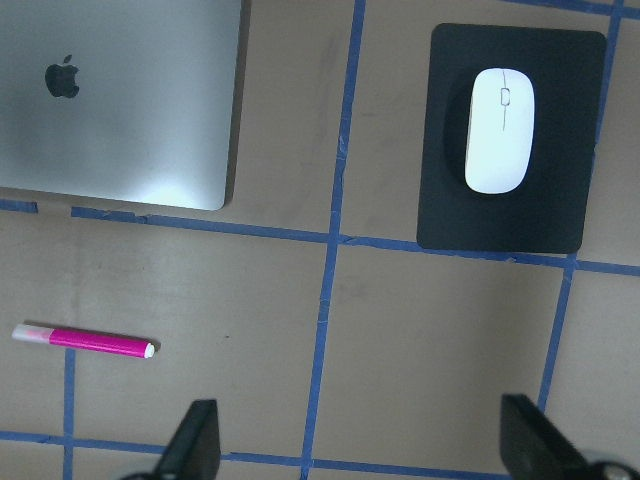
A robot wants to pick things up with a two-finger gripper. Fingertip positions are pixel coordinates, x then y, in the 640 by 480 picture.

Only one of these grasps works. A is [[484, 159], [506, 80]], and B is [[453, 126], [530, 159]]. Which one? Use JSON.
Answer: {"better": "B", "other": "too_narrow"}

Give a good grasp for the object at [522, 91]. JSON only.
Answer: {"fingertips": [[452, 131], [535, 134]]}

